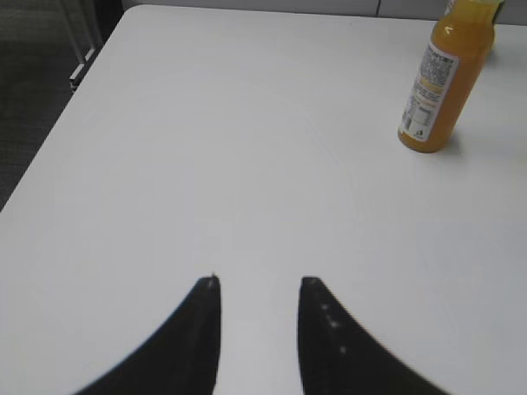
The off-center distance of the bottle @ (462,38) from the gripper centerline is 7.0 inches to the right.
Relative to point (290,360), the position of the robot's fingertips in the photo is higher.
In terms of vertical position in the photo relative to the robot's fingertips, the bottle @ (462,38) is further up.
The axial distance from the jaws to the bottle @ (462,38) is 11.7 inches.
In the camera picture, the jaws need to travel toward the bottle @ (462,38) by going up.
